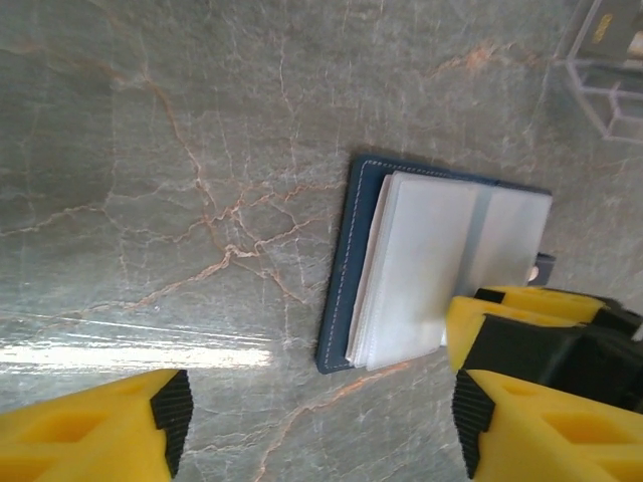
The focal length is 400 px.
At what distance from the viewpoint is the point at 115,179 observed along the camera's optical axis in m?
0.125

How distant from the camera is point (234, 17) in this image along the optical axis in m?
0.130

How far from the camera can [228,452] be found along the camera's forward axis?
180mm

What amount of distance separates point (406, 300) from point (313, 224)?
6.5 cm

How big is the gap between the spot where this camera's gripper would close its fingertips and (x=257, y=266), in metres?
0.076

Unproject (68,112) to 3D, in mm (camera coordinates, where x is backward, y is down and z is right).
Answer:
(-114, -38, -72)

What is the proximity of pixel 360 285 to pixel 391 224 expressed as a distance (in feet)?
0.104

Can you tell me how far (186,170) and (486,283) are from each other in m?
0.182

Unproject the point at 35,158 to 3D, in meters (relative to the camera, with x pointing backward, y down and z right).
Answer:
(-0.113, -0.024, -0.081)

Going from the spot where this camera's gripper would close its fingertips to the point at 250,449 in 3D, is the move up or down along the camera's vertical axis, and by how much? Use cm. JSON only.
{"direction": "down", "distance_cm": 6.4}

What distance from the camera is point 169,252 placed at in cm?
14.1

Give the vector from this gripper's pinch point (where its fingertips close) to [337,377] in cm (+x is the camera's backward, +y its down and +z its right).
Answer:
(-11.0, 3.5, 0.9)

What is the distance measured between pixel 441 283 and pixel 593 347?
0.074 metres

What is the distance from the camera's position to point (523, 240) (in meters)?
0.243

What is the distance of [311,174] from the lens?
16.3 cm

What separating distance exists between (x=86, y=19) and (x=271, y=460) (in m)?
0.196

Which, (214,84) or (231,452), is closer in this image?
(214,84)

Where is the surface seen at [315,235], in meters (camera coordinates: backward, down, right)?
(-0.172, -0.003, 0.000)

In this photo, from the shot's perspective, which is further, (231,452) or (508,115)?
(508,115)

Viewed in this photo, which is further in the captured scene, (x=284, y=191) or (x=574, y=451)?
(x=284, y=191)

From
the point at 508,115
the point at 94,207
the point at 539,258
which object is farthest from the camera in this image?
the point at 539,258

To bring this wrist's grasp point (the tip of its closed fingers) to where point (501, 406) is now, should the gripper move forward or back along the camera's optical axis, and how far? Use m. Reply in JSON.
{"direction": "back", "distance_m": 0.021}

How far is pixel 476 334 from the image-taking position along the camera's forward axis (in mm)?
181

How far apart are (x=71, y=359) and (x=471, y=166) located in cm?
20.2

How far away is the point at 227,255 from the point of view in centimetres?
15.3

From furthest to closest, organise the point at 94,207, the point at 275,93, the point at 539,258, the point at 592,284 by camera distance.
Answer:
the point at 592,284, the point at 539,258, the point at 275,93, the point at 94,207

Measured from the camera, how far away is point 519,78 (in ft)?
0.700
